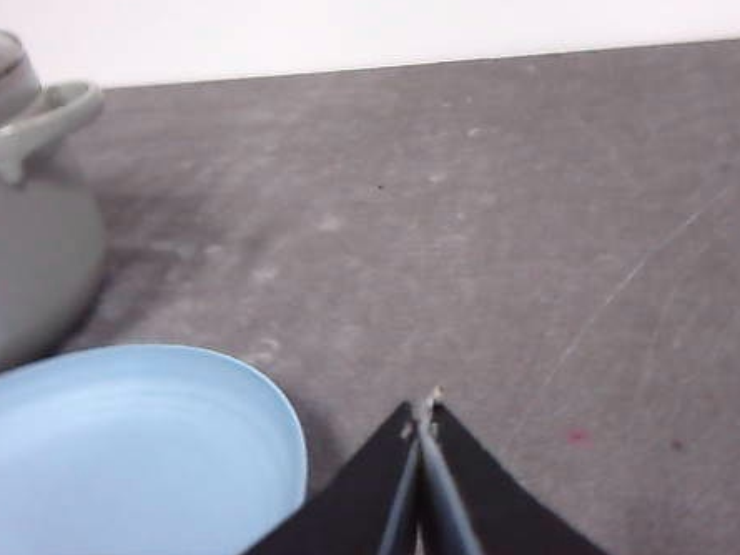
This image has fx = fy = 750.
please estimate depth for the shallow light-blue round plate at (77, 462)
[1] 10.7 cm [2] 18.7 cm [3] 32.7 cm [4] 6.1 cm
3
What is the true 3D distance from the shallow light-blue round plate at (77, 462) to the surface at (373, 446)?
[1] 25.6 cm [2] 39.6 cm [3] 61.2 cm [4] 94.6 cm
1
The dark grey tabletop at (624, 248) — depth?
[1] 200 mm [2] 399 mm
2
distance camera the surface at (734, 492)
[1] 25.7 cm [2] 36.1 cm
1
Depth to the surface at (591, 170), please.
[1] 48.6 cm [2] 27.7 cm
1
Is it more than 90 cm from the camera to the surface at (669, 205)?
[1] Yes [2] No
2
